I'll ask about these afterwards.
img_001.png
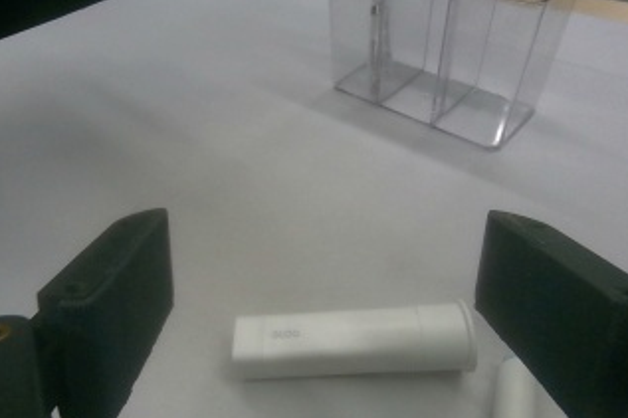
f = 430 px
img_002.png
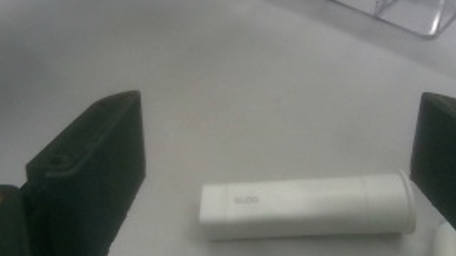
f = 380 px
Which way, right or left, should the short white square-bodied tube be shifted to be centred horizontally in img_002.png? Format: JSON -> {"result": "left"}
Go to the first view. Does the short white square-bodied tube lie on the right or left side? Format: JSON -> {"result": "right"}
